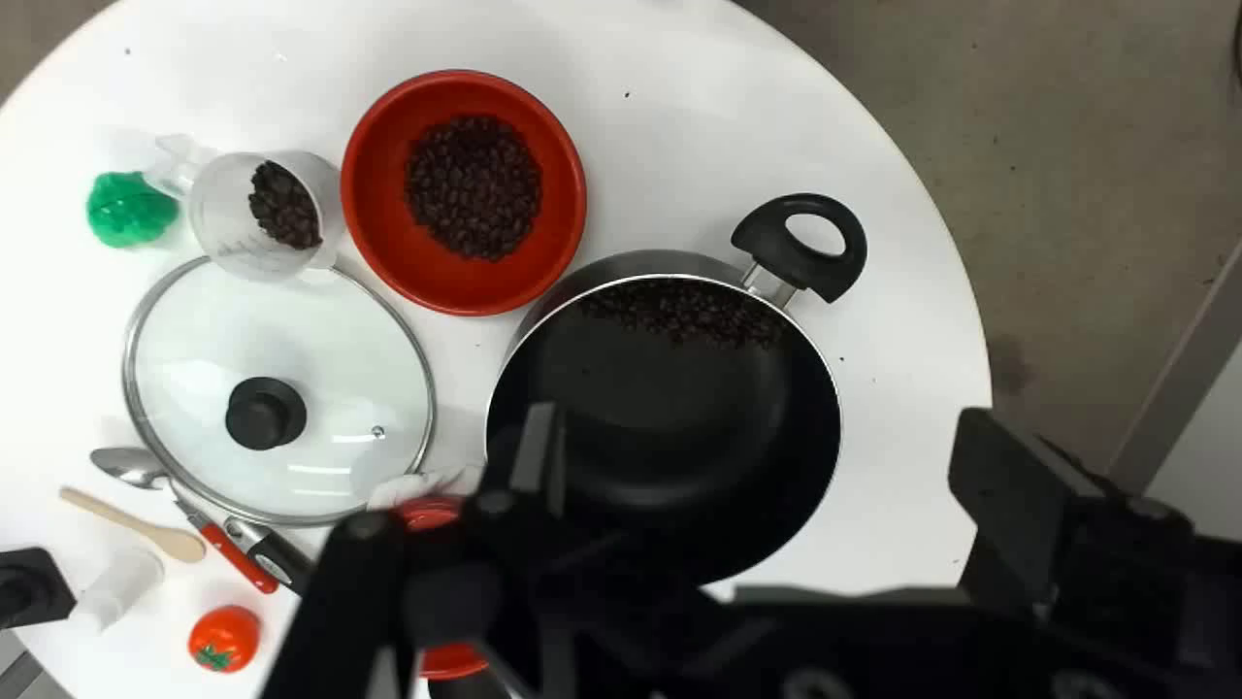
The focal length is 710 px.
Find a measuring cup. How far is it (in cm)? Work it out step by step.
Position in the image: (220, 222)
Endpoints: (234, 274), (250, 153)
Size in the image = sqrt((250 - 234)^2 + (274 - 153)^2) = 122 px
Real size: about 9.1 cm
Distance from the camera = focal length * real size / size in the image = 710 * 9.1 / 122 = 53.0 cm
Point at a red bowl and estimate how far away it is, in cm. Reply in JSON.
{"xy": [450, 284], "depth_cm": 47.4}
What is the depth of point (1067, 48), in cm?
118.4
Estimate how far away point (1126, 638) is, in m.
0.083
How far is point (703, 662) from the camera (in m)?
0.078
